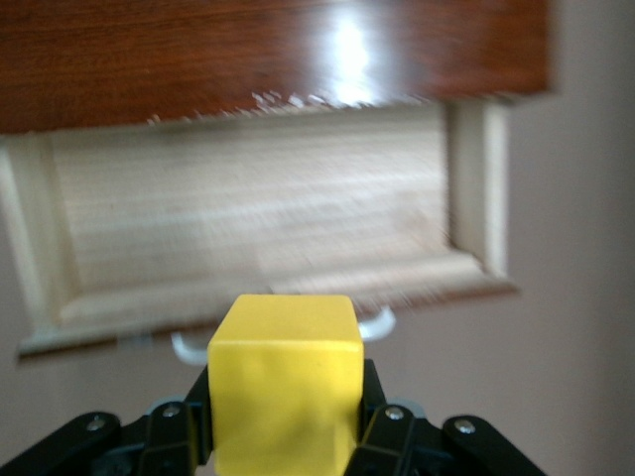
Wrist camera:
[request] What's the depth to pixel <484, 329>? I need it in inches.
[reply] Estimated at 19.6 inches.
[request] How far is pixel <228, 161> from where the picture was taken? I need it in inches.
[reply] About 11.4 inches.
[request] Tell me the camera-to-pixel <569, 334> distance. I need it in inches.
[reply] It's about 20.1 inches away.
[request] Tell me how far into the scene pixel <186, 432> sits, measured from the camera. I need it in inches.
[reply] Estimated at 4.2 inches.
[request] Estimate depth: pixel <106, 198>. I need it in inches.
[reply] Looks like 11.0 inches.
